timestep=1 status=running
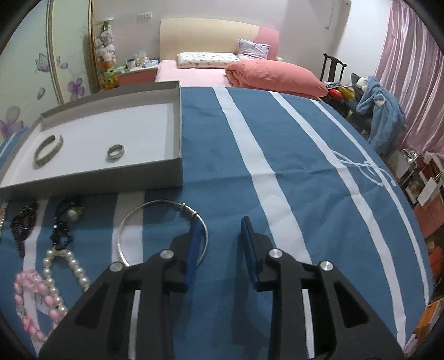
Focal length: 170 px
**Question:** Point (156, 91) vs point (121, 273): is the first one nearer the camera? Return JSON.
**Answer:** {"result": false}

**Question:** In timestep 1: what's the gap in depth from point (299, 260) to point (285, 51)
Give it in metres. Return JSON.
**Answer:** {"result_m": 1.648}

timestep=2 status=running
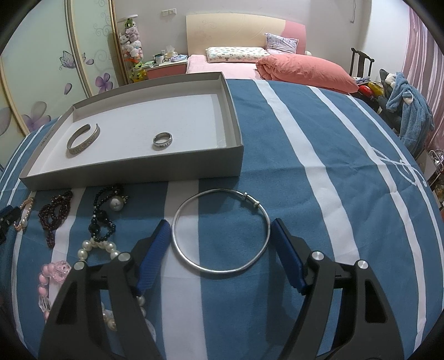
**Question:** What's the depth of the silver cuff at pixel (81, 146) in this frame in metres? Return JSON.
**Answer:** {"result_m": 0.178}

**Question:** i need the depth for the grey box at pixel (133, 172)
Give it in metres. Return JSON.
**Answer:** {"result_m": 0.130}

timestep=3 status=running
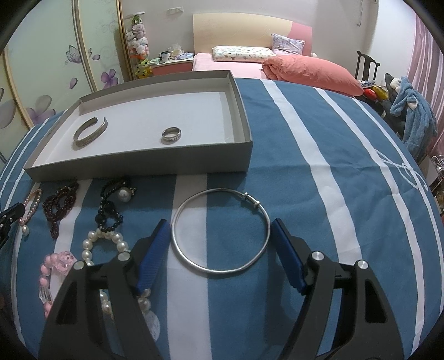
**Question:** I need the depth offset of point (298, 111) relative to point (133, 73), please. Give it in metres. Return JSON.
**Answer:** {"result_m": -1.427}

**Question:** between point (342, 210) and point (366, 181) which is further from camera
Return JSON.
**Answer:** {"result": "point (366, 181)"}

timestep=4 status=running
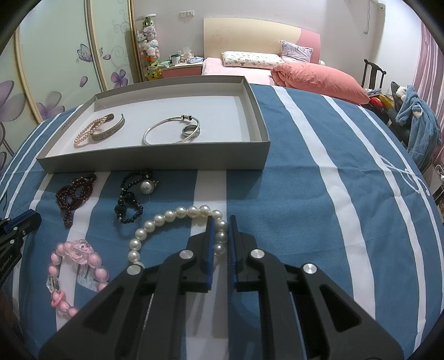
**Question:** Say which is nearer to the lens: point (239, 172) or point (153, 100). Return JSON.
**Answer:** {"result": "point (239, 172)"}

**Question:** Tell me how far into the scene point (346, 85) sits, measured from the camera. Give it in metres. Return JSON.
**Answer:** {"result_m": 0.800}

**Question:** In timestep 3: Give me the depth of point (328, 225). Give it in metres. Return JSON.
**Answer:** {"result_m": 0.120}

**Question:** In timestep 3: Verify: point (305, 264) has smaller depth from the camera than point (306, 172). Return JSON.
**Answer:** {"result": true}

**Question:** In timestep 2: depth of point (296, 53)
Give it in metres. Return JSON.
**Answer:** {"result_m": 1.544}

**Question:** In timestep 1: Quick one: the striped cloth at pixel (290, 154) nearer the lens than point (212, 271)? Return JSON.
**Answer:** {"result": false}

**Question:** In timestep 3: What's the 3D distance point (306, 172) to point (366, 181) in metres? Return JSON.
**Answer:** {"result_m": 0.088}

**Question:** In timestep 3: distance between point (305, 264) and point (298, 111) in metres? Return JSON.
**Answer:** {"result_m": 0.232}

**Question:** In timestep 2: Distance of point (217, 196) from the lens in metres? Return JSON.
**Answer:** {"result_m": 0.139}

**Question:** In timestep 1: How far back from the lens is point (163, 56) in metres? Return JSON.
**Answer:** {"result_m": 1.511}

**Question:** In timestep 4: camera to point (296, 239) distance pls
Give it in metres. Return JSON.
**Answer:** {"result_m": 0.119}

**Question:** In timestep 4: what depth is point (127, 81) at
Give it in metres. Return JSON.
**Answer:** {"result_m": 1.499}

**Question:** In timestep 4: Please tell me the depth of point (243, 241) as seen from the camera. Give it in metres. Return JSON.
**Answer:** {"result_m": 0.086}

